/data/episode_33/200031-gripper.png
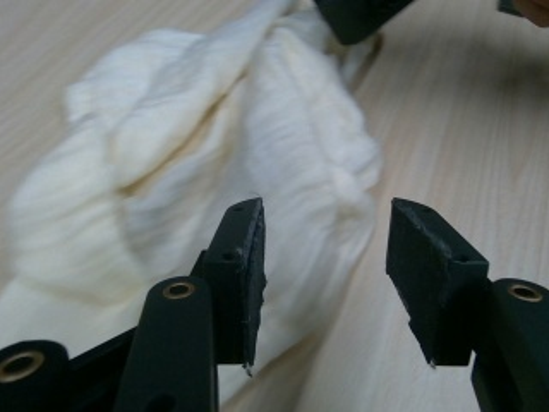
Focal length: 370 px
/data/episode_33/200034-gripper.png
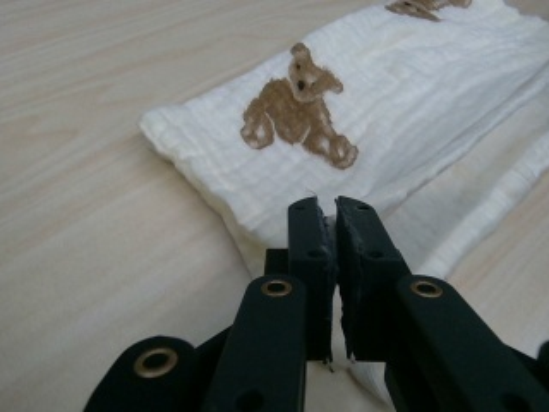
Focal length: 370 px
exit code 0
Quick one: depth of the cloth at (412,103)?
20.8 cm
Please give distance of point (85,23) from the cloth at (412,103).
20.8 cm
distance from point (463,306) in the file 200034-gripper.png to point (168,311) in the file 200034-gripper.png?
10.6 cm
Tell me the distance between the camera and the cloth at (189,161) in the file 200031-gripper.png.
17.7 cm
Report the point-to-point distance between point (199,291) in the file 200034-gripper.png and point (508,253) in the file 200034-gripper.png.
13.3 cm
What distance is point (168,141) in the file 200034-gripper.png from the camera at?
17.2 cm
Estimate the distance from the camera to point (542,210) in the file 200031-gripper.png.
17.1 cm
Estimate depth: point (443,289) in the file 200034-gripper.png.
6.9 cm
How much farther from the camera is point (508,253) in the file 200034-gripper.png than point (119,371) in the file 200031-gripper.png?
9.2 cm
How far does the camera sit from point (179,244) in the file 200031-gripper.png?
15.4 cm
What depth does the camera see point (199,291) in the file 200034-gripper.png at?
14.3 cm
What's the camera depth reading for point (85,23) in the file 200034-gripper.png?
24.0 cm
